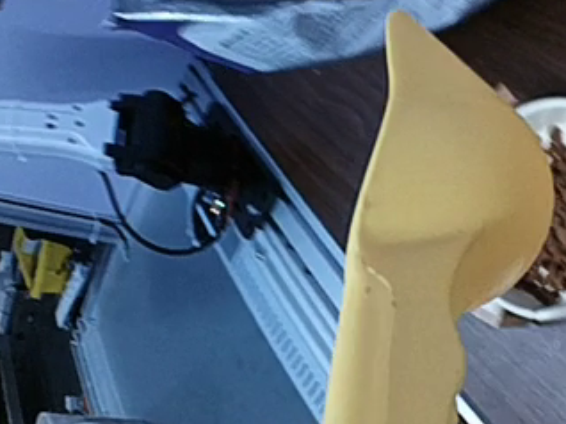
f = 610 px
Between the scoop seen at 433,244 and point 385,408, the one lying at greater depth is the scoop seen at 433,244.
The range from the camera to point 321,334 is 0.523 m.
Along the camera's viewing axis, point 187,15 is 0.285 m out.
As for point 15,383 and point 175,362, the farther away is point 15,383.
